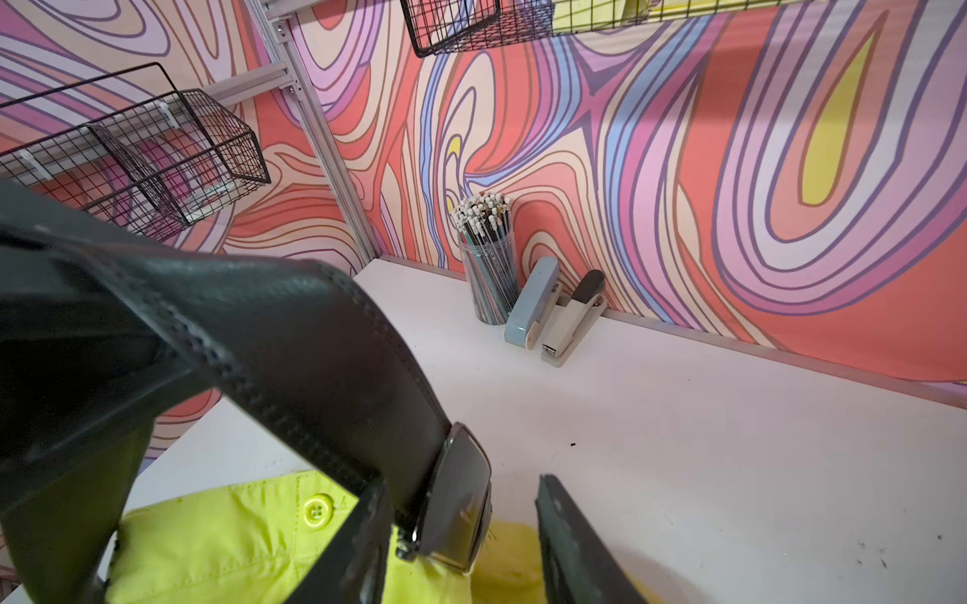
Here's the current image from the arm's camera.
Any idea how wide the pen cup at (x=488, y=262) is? roughly 7.3 cm
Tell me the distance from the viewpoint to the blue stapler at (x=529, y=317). roughly 50.5 cm
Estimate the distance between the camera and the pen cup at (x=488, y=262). roughly 49.9 cm
